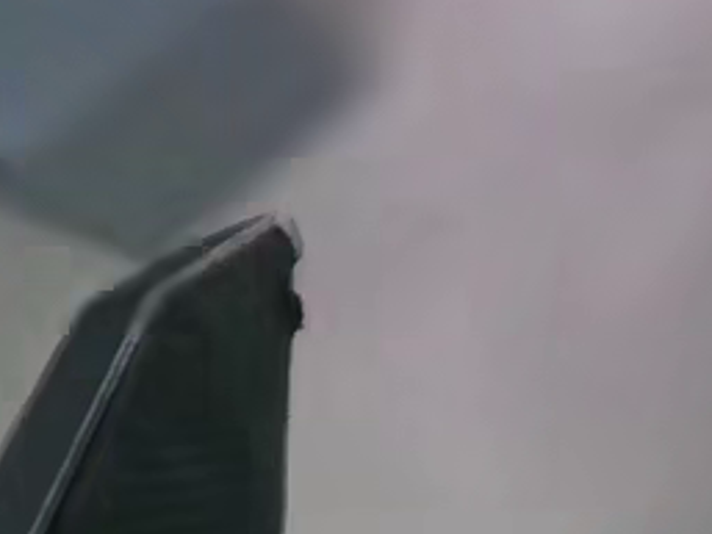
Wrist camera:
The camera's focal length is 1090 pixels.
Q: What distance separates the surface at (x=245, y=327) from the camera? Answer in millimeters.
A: About 94 millimeters.
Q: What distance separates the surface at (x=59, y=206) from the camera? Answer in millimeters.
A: About 226 millimeters.
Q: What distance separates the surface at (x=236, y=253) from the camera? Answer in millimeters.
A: About 97 millimeters.
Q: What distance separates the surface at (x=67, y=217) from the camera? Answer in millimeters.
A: About 230 millimeters.
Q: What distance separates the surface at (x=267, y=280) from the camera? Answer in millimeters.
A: About 102 millimeters.
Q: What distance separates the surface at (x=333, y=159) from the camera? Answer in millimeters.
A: About 220 millimeters.
